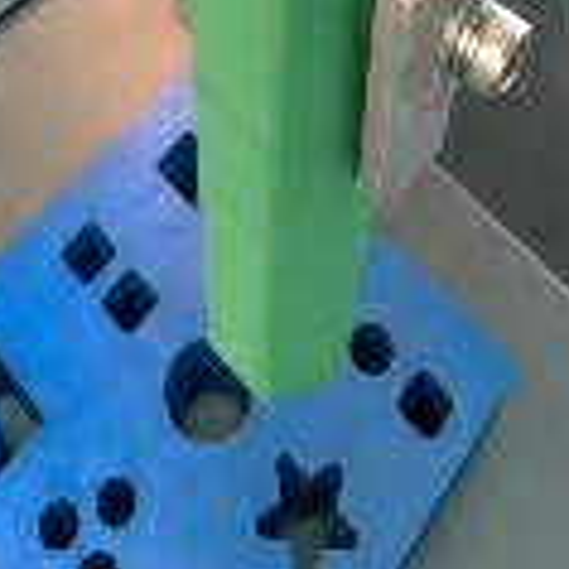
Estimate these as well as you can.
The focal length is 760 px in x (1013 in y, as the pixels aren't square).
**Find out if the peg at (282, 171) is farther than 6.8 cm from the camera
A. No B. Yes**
B

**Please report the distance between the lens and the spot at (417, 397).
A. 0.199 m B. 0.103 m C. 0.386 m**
C

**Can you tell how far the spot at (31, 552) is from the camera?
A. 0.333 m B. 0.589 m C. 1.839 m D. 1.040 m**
A

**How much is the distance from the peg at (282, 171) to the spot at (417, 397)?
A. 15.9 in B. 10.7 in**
B

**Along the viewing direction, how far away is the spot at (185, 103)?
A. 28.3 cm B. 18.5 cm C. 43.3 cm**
C

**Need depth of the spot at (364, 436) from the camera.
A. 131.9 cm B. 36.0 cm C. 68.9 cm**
B

